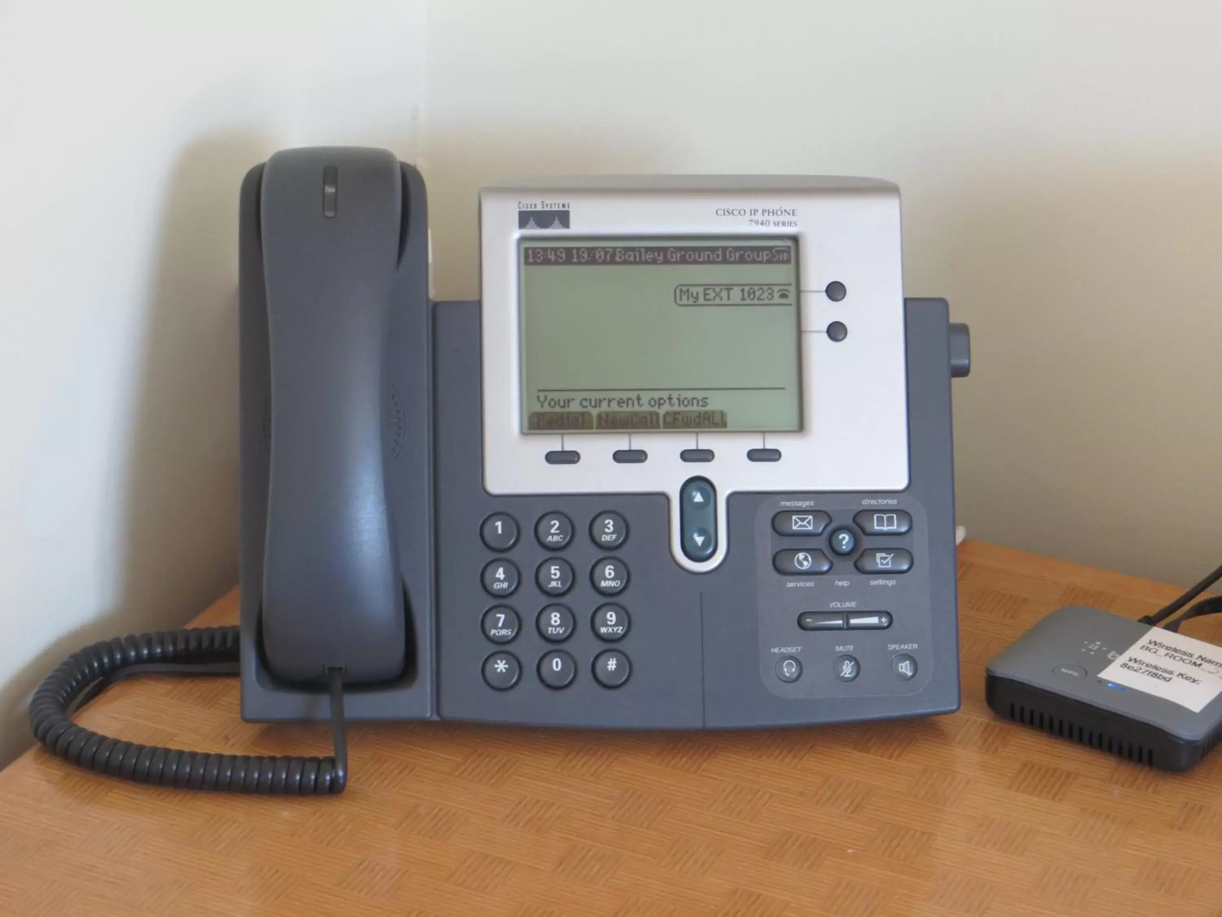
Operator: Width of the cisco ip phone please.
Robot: Approx. 262 millimetres.
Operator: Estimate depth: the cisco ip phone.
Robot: Approx. 726 millimetres.
